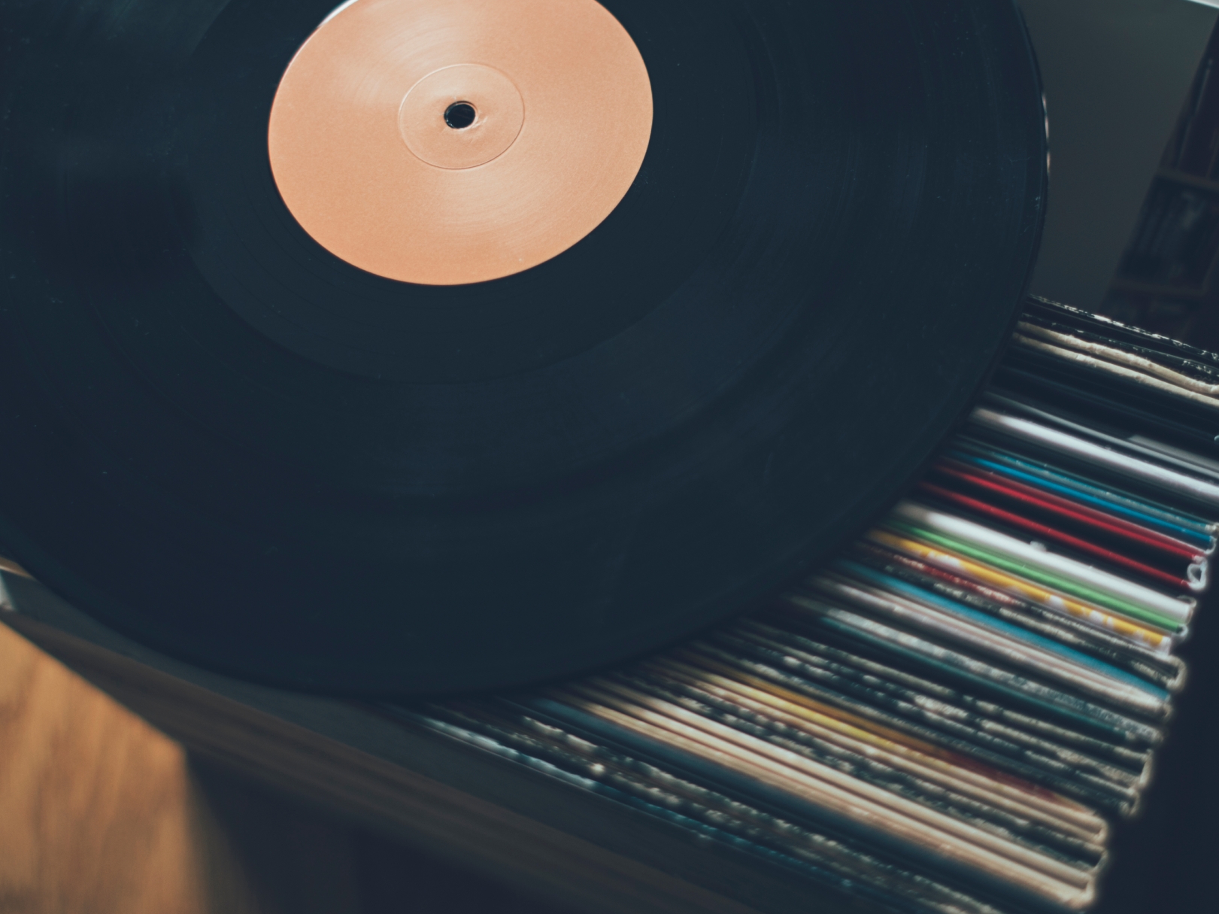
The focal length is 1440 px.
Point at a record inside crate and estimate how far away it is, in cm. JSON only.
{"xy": [464, 204], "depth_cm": 37.4}
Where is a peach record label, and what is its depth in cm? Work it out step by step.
Pixel: (458, 126)
Opposite edges: (269, 164), (647, 83)
Size in the image = sqrt((647 - 269)^2 + (164 - 83)^2) = 387 px
Real size ≈ 10.2 cm
Distance = focal length * real size / size in the image = 1440 * 10.2 / 387 = 38.0 cm
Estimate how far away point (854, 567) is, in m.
0.321
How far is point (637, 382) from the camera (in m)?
0.336
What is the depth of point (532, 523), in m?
0.320
